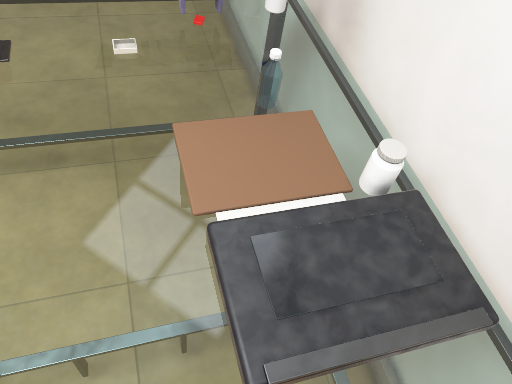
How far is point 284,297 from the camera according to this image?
2.291ft

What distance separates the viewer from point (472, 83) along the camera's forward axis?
3.003ft

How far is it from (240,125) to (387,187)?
359 millimetres

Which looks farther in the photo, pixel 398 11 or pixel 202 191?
pixel 398 11

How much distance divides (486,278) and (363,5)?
0.839 m

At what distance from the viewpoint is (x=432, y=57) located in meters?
1.021

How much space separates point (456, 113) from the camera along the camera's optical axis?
0.972 m

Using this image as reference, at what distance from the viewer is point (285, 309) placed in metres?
0.686

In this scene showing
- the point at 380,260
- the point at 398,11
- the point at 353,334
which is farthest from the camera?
the point at 398,11

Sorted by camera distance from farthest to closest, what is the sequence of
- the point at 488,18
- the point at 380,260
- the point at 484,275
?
the point at 484,275
the point at 488,18
the point at 380,260

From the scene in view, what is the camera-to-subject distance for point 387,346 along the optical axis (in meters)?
0.665

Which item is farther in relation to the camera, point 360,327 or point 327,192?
point 327,192

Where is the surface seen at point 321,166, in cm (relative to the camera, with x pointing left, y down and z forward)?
(-14.6, -5.7, 94.3)

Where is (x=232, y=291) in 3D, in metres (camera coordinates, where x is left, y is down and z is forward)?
(0.039, 0.164, 0.697)

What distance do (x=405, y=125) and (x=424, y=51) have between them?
0.654ft

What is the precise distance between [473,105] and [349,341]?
1.934ft

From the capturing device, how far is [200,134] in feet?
3.137

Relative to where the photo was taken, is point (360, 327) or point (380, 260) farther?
point (380, 260)

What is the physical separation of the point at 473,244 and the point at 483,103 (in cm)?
31.9

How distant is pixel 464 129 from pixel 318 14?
822mm

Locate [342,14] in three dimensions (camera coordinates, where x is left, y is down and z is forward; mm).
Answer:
(-284, -582, 1392)

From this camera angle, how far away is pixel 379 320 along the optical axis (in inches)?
27.53

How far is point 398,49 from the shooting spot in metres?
1.140
